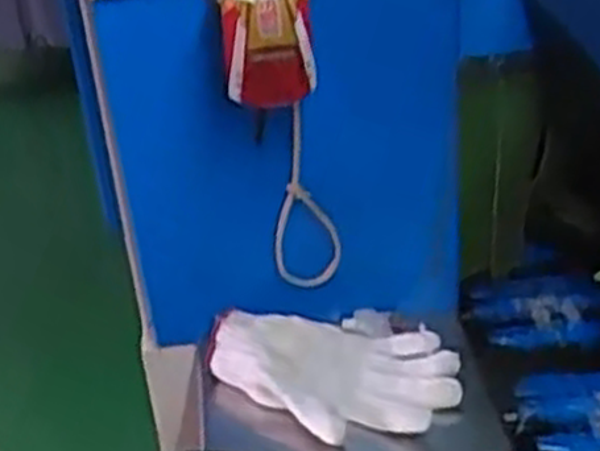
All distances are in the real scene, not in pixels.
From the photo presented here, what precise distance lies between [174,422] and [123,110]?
0.31 metres

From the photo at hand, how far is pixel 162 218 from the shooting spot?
34.78 inches

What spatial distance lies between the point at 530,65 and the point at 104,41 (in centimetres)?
33.6

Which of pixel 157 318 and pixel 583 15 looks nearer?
pixel 583 15

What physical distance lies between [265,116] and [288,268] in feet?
0.50

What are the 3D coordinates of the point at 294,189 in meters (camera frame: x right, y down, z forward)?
(-0.005, -0.031, 0.853)

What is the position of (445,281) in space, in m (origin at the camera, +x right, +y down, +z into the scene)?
(0.158, 0.061, 1.130)

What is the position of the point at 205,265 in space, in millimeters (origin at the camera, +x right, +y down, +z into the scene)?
(-84, 35, 899)

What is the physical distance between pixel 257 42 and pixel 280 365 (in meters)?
0.27

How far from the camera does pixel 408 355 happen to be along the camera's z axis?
861 mm

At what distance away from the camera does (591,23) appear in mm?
666

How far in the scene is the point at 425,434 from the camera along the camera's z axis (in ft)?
2.60

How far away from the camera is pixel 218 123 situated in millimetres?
831

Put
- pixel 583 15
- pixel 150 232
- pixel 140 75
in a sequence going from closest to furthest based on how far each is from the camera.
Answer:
pixel 583 15 → pixel 140 75 → pixel 150 232

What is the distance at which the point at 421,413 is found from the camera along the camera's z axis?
0.80 m

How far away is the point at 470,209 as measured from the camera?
1.05 meters

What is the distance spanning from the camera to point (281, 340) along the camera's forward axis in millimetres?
855

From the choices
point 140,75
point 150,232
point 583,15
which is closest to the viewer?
point 583,15

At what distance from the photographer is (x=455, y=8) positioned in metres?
0.82

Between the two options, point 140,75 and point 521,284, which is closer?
point 140,75

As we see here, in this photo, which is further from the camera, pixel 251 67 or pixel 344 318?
pixel 344 318

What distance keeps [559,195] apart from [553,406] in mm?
200

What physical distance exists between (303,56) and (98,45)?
0.18 meters
